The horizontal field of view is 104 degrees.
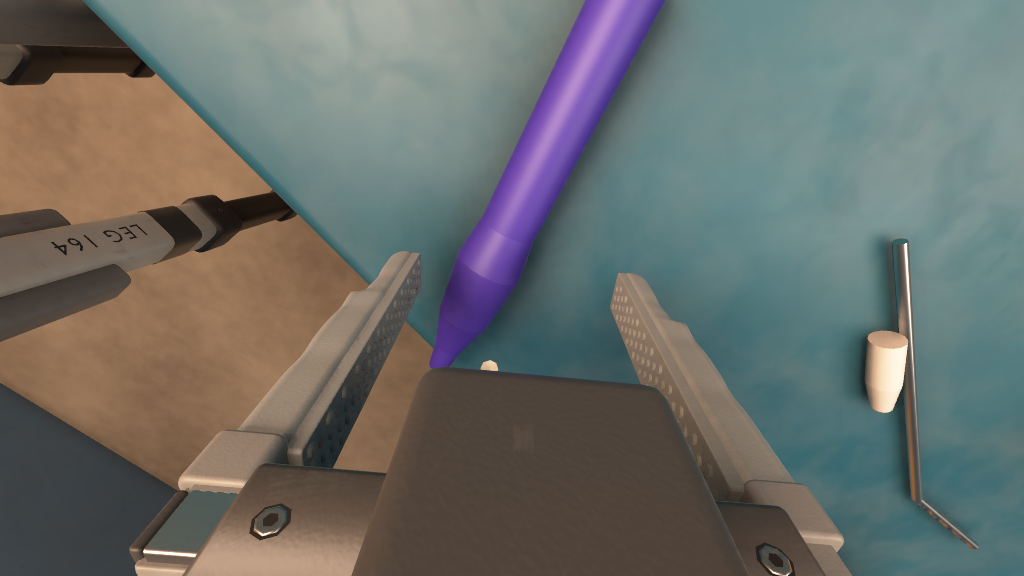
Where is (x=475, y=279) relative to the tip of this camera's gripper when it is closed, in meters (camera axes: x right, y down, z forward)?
(-0.019, -0.001, 0.008)

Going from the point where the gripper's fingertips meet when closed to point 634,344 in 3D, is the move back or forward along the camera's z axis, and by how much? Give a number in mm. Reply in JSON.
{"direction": "back", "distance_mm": 33}

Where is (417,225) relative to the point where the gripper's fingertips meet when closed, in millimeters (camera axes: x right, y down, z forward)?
(-49, -28, 29)

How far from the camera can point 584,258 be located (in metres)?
0.20

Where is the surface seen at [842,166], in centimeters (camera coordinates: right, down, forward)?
(15.2, -5.6, 18.4)

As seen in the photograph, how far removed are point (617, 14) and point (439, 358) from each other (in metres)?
0.16

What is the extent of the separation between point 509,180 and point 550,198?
0.02 metres

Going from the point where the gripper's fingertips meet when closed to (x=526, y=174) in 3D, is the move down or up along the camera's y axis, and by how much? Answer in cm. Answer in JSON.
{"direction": "up", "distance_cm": 4.2}

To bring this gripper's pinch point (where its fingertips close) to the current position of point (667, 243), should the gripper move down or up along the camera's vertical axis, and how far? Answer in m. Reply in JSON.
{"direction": "up", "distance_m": 0.019}

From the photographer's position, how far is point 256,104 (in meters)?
0.17

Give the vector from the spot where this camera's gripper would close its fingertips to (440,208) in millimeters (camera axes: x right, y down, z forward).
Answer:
(-37, -35, 25)

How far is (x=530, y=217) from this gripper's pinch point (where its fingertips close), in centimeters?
2.7

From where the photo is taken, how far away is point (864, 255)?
8.00 inches

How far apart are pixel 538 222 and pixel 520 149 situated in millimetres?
30

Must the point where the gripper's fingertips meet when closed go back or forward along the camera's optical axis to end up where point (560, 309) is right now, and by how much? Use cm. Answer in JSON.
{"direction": "forward", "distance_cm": 4.9}

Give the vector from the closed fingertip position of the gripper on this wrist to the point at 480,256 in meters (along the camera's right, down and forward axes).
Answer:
(-0.016, -0.011, 0.005)

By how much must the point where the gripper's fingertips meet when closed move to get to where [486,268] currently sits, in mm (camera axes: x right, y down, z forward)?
(-14, -5, 5)

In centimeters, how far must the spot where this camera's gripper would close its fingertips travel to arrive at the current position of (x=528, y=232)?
2.1

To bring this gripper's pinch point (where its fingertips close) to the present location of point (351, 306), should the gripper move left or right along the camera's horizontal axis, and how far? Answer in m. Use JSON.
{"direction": "left", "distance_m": 0.051}

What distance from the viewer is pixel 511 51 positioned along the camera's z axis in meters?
0.17
